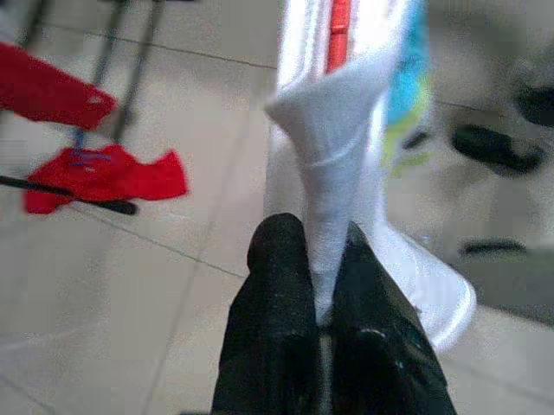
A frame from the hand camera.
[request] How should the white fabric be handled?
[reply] Pinch it firmly but gently and move it slowly so it doesn't snag or stretch.
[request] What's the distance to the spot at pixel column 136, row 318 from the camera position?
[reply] about 89.7 centimeters
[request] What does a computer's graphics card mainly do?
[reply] It renders images for display.
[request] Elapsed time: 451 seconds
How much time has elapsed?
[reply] 451 seconds have elapsed.
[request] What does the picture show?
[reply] A black two-fingered gripper holds a piece of white ribbed fabric above a pale tiled floor.
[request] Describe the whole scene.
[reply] A black gripper pinches white ribbed fabric, with more white material and a red rod-like object just beyond it. Red cloth and dark thin poles are on the left, and blurry dark objects are on the right. The floor is covered in pale tiles.
